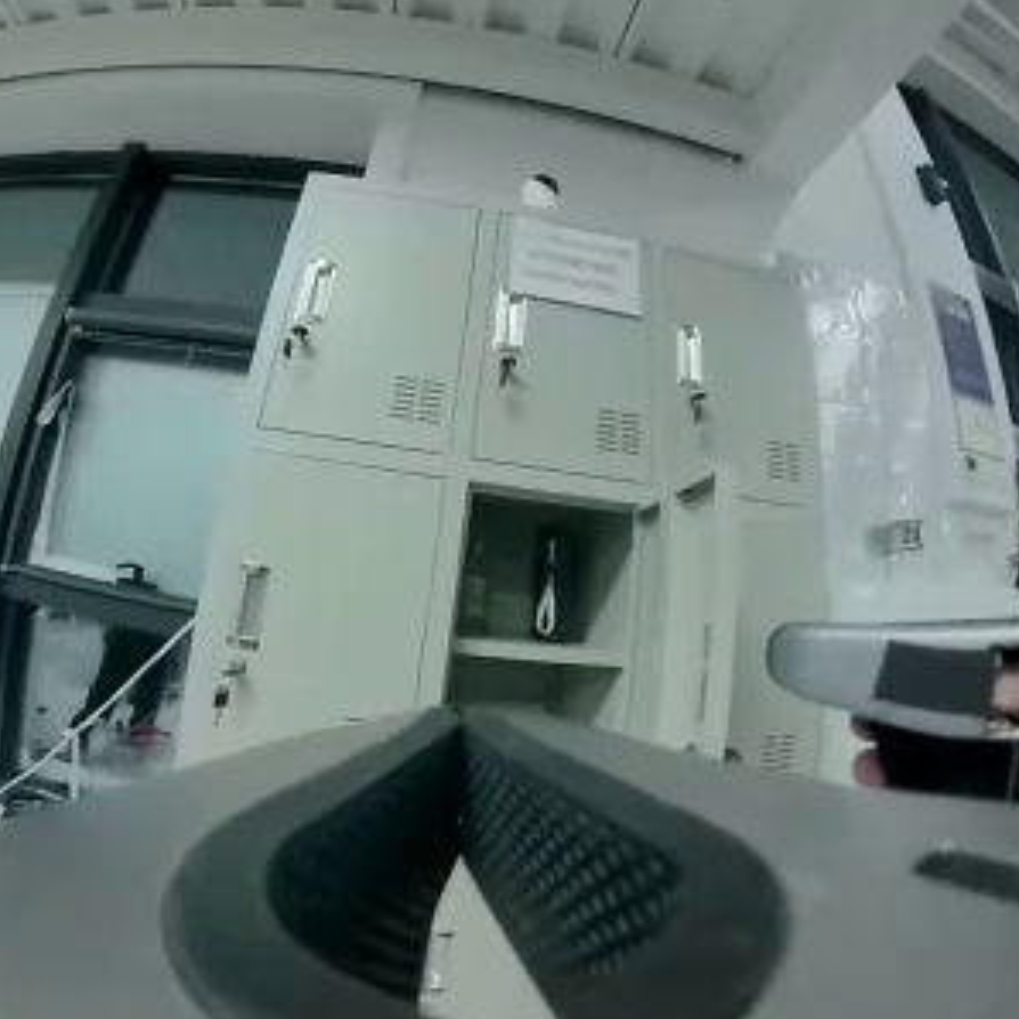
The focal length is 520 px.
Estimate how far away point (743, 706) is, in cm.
63.5
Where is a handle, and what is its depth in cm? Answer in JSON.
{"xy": [247, 572], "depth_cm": 62.2}
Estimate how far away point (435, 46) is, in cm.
135.2
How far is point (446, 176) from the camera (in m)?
1.37
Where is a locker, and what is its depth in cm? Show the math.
Position in the image: (371, 329)
Endpoints: (286, 307), (462, 330)
Span in the image = sqrt((462 - 286)**2 + (330 - 307)**2) = 177 px
Actual span ~ 25.9 cm
Distance = focal length * actual span / span in the image = 520 * 25.9 / 177 = 76.1 cm
